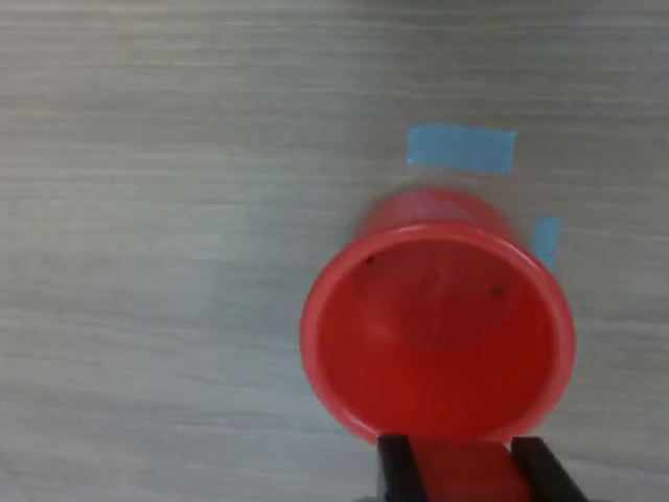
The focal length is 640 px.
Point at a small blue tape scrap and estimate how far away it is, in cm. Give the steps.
Position in the image: (437, 143)
Edges: (408, 140), (512, 153)
Span in pixels = √((512 − 408)² + (153 − 140)²) = 105 px
Actual span ≈ 4.4 cm
Distance from the camera = focal length × actual span / span in pixels = 640 × 4.4 / 105 = 26.8 cm
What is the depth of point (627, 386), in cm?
30.2
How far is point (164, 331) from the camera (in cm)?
32.7
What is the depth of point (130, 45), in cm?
27.4
